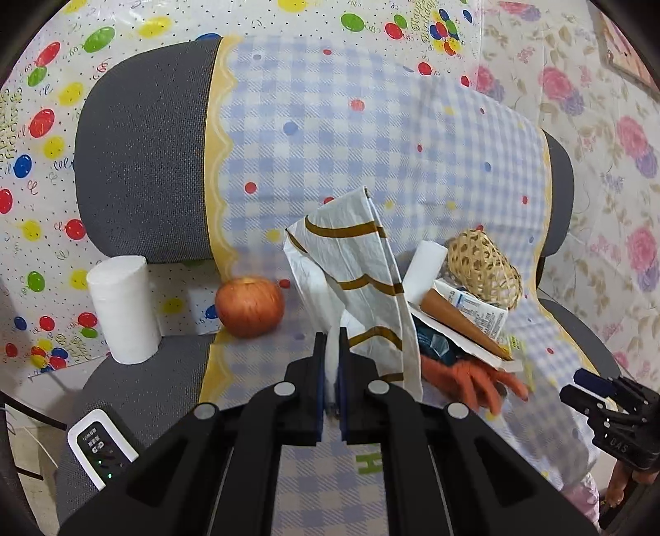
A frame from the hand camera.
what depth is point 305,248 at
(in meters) 0.146 meters
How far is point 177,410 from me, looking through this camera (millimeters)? 184 millimeters
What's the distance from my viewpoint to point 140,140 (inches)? 7.1 inches
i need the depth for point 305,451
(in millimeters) 173 millimeters
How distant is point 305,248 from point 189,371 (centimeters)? 19.4 centimeters
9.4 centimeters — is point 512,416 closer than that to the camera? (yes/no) No
